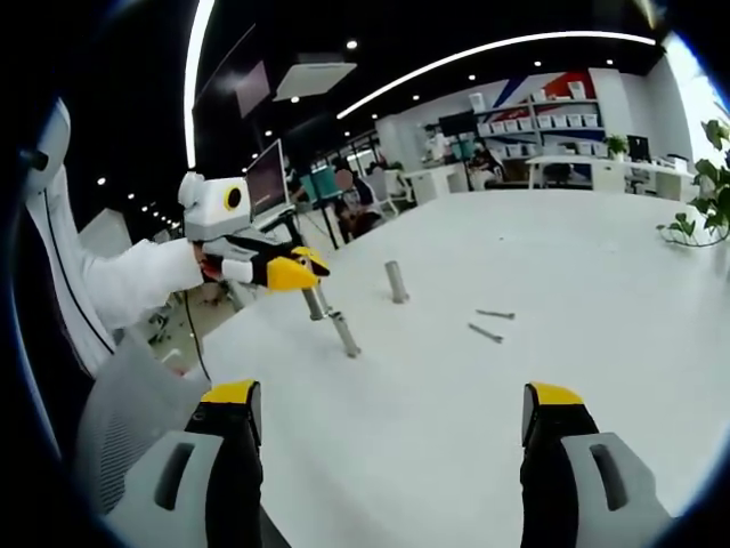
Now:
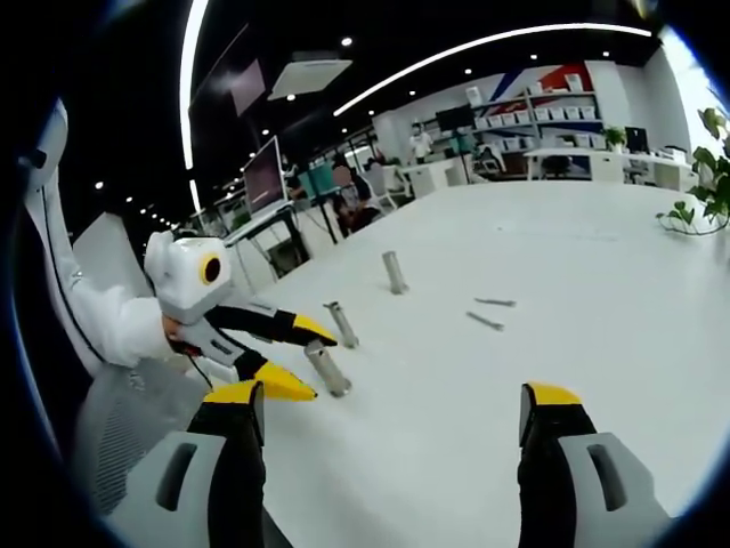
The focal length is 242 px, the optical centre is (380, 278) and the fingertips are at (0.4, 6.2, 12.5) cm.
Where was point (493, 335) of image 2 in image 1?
[494, 347]
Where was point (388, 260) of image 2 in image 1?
[390, 270]
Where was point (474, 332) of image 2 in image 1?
[475, 344]
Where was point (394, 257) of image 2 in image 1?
[396, 267]
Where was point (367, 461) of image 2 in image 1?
[368, 467]
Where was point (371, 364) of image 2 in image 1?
[372, 373]
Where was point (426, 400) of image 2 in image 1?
[426, 409]
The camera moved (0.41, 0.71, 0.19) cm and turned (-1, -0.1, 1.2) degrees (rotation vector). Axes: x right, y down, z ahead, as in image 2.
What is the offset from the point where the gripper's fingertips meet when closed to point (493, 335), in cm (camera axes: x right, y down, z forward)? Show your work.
Match in image 1: (494, 347)
Lens distortion: too large to triangulate
Depth: about 23.4 cm
Right of the camera: about 12.0 cm
Down from the camera: about 6.0 cm
Offset = (right, down, depth) - fingertips = (12.0, 6.0, 23.4) - (0.4, 6.2, 12.5) = (11.6, -0.2, 10.9) cm
Between the fingers? no
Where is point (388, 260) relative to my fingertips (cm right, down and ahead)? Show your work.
Match in image 1: (390, 270)
Lens distortion: small
With the camera's turn undone = (390, 270) rotated by (1, 0.1, -1.2) degrees = (390, 266)
Shift in y = 266 - 260 = 6 px, too small to triangulate
Depth: about 35.1 cm
Right of the camera = (x - centre x) * depth / focal length = (388 - 380) * 35.1 / 242 = 1.2 cm
Down from the camera = (y - centre y) * depth / focal length = (260 - 278) * 35.1 / 242 = -2.6 cm
Offset = (right, down, depth) - fingertips = (1.2, -2.6, 35.1) - (0.4, 6.2, 12.5) = (0.8, -8.8, 22.6) cm
Between the fingers? no
